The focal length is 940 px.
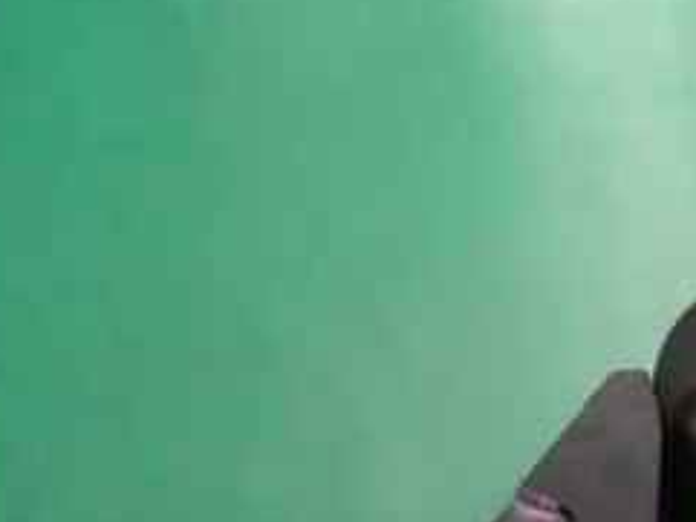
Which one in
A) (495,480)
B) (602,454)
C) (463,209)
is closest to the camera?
(602,454)

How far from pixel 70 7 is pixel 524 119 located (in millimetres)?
133

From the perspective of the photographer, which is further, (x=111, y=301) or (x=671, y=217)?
(x=111, y=301)

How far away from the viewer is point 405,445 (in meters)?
0.214

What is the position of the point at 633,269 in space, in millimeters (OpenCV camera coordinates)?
(68, 2, 217)

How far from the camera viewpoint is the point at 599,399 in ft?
0.299

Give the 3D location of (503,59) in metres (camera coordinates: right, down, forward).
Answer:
(0.042, -0.054, 0.247)

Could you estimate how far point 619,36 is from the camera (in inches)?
9.51

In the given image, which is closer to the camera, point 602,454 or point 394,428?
point 602,454

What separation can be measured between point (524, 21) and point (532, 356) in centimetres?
9.4

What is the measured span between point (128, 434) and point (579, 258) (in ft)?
0.368

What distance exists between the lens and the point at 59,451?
0.234 m

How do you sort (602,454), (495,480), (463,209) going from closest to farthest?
(602,454)
(495,480)
(463,209)

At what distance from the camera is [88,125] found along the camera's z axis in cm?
26.7

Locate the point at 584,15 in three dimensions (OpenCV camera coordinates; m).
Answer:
(0.064, -0.067, 0.246)

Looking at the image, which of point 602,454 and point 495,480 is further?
point 495,480

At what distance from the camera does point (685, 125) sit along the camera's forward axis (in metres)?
0.227

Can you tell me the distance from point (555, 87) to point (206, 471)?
0.416 ft

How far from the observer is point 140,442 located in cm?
23.0

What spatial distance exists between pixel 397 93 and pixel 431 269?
51 mm

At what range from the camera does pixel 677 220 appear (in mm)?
219

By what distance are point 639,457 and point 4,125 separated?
23.2 centimetres

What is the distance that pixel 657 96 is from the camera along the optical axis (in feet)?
0.762
